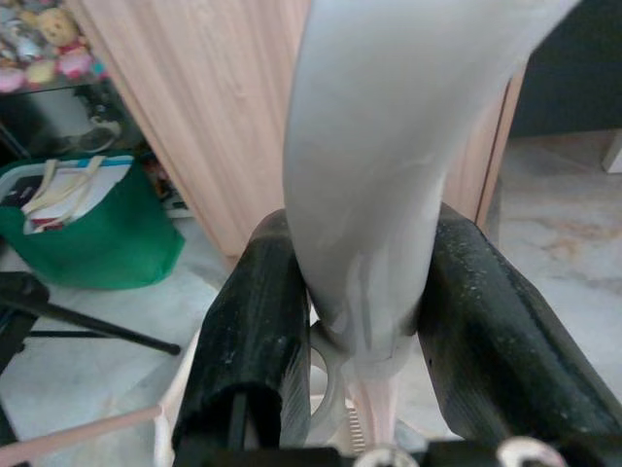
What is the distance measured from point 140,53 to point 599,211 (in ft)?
3.371

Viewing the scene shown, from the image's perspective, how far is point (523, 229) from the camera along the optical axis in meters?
0.930

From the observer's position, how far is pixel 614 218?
2.980ft

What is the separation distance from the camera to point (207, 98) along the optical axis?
60.6 centimetres

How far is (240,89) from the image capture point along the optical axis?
58.8 centimetres

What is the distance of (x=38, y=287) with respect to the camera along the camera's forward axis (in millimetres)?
557

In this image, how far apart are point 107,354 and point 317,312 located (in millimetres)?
991

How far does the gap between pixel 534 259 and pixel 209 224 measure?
2.375 feet

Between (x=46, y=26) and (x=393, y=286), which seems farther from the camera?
(x=46, y=26)

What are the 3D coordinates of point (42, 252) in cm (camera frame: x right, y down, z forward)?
(-60.6, 4.6, 89.3)

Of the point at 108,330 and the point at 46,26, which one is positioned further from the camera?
the point at 46,26

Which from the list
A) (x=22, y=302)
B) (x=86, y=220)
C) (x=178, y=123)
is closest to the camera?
(x=22, y=302)

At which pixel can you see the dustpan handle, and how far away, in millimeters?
[374,175], 69 millimeters

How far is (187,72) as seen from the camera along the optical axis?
0.574 meters

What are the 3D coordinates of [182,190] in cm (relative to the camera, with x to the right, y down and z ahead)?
(-24.6, -8.2, 76.6)

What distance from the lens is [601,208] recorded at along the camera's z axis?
93.2cm

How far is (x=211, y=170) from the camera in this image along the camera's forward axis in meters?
0.722

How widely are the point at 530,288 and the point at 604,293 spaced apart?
948 millimetres
